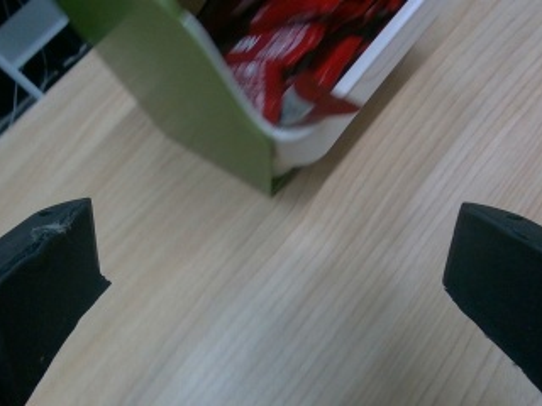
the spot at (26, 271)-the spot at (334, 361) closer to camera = the spot at (26, 271)
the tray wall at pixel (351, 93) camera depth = 160 millimetres
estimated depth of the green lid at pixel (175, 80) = 160 millimetres
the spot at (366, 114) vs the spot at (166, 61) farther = the spot at (366, 114)
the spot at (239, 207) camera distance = 219 millimetres
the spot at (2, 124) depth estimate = 1712 millimetres
